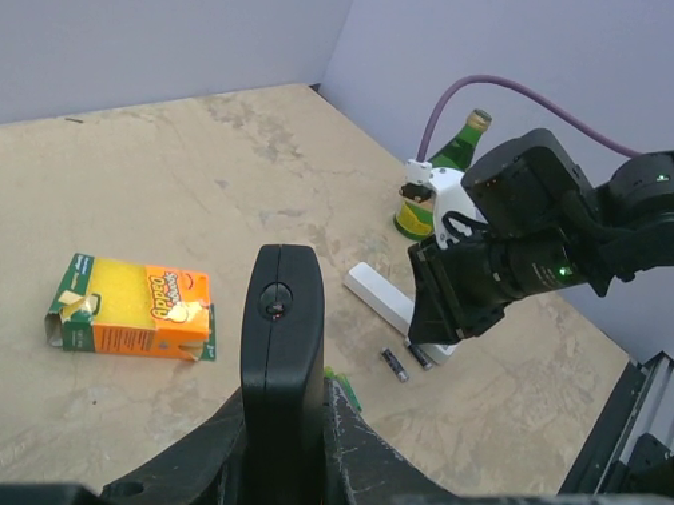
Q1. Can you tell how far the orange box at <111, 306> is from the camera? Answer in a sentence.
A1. The distance from the camera to the orange box at <111, 306> is 42 cm.

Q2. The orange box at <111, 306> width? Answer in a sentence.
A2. In reality, the orange box at <111, 306> is 8 cm wide.

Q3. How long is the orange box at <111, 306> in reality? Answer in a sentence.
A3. Physically, the orange box at <111, 306> is about 12 cm in length.

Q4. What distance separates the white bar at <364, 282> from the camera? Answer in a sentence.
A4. From the lens, the white bar at <364, 282> is about 60 cm away.

